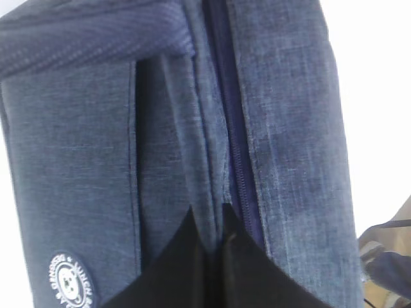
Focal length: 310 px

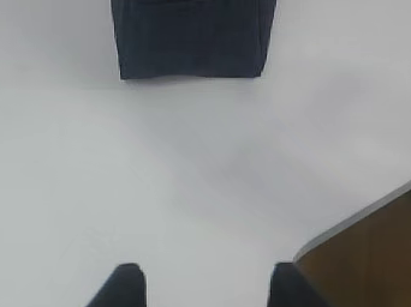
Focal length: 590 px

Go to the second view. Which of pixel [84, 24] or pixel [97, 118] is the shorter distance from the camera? Pixel [97, 118]
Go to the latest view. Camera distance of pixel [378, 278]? 120cm
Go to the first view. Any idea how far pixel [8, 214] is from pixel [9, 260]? 3cm
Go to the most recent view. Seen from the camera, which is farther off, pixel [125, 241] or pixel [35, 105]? Pixel [35, 105]
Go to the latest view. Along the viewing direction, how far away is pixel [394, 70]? 53cm
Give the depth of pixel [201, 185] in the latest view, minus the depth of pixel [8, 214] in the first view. 22cm
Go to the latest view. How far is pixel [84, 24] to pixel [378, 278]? 87cm
